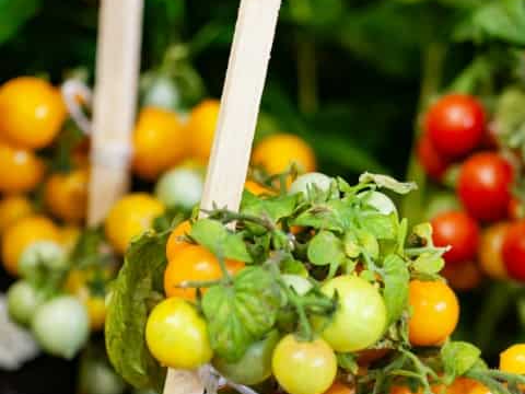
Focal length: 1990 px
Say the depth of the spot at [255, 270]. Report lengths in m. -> 0.611 m.
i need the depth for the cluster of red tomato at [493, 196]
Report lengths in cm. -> 88.3 cm.
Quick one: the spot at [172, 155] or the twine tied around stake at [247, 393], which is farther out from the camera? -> The spot at [172, 155].
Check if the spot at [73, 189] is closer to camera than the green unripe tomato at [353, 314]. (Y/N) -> N.
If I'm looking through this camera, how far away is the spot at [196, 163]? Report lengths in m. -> 0.939 m.
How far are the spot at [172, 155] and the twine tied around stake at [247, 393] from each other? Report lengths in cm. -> 31.2 cm.
